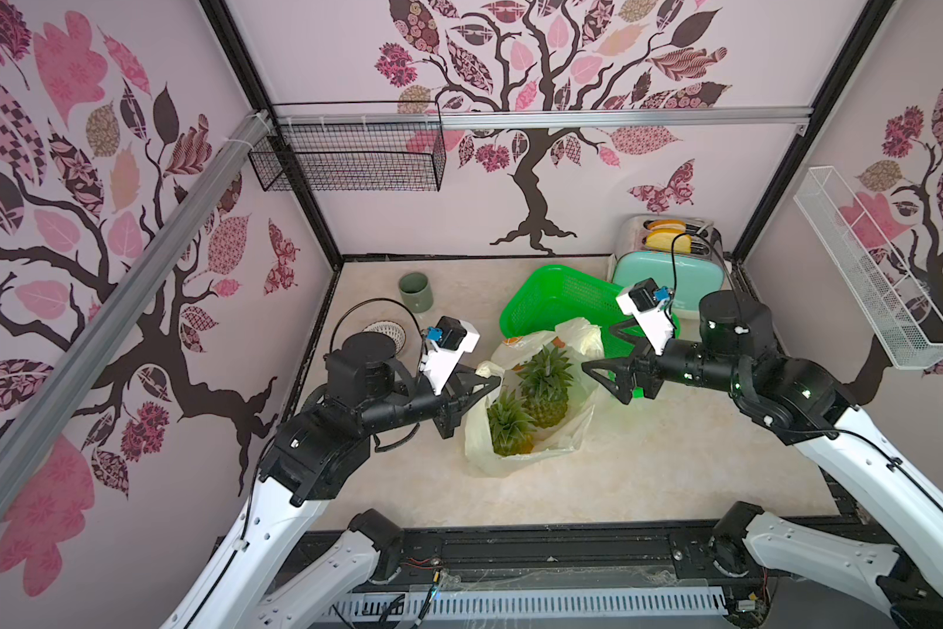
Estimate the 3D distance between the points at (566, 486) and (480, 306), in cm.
49.9
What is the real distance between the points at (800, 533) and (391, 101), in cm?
105.7
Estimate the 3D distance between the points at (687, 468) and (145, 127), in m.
1.11
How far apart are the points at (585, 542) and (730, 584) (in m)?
0.25
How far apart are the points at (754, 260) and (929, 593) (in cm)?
93.8
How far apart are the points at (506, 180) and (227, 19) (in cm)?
62.7
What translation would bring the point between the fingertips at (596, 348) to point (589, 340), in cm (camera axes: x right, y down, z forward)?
-1.6, -1.5, -3.5
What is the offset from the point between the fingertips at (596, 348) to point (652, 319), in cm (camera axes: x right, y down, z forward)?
5.1, -4.8, -10.5
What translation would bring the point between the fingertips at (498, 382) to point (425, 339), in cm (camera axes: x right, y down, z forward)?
-8.1, -7.1, -10.4
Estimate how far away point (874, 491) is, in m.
0.41
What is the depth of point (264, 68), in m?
0.87
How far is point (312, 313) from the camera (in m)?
1.17
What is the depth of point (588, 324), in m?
0.61
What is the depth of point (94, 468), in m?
0.56
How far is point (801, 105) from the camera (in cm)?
94.6
